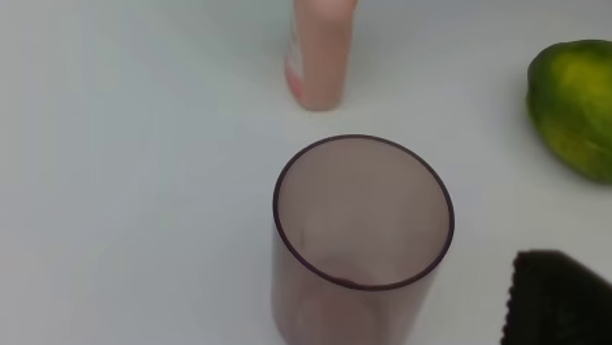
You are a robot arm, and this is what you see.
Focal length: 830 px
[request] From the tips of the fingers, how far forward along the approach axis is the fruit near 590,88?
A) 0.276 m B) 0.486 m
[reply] A
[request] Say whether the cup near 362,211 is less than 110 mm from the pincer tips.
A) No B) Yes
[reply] A
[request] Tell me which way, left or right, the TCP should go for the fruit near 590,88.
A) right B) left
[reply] A
